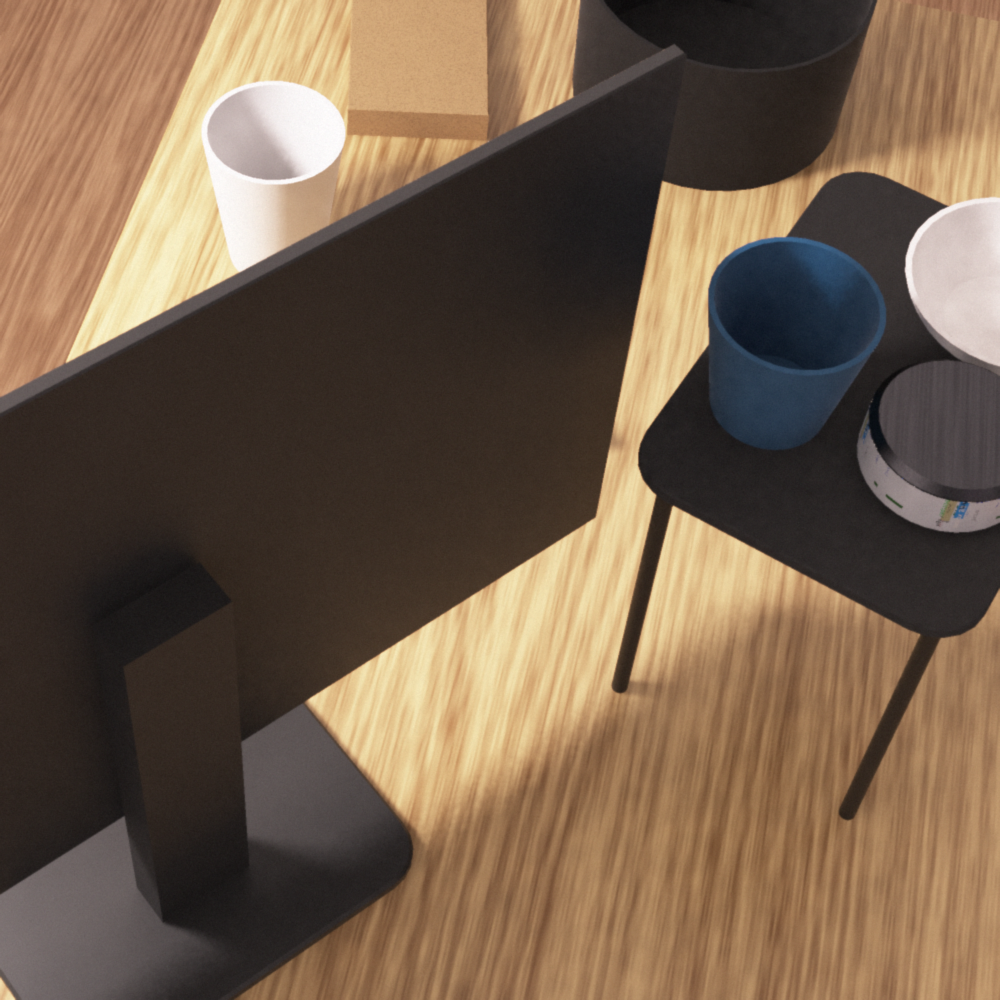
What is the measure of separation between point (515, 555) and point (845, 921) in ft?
0.89

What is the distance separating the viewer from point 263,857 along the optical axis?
1.12m

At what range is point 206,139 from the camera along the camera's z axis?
1277mm

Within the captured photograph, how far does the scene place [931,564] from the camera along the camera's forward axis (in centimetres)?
98.5

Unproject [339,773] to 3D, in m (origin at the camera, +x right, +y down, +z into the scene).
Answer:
(-0.089, 0.152, 1.149)

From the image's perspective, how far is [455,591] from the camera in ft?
3.62

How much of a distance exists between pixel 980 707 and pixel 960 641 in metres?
0.04

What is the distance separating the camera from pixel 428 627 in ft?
4.00

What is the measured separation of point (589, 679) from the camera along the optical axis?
3.957 feet

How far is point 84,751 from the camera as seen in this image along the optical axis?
959 millimetres

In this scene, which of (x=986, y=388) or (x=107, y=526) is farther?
(x=986, y=388)

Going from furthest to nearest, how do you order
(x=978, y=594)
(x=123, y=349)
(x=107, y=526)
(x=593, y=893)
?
(x=593, y=893) > (x=978, y=594) > (x=107, y=526) > (x=123, y=349)

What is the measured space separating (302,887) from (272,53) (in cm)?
64.8

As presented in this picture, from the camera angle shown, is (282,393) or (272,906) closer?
(282,393)

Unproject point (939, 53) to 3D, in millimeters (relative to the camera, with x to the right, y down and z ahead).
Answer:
(326, -331, 1531)

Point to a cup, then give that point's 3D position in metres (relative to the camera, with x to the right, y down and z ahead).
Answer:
[274,150], at (-0.147, -0.228, 1.348)

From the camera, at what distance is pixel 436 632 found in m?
1.22

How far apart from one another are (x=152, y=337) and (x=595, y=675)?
0.51m
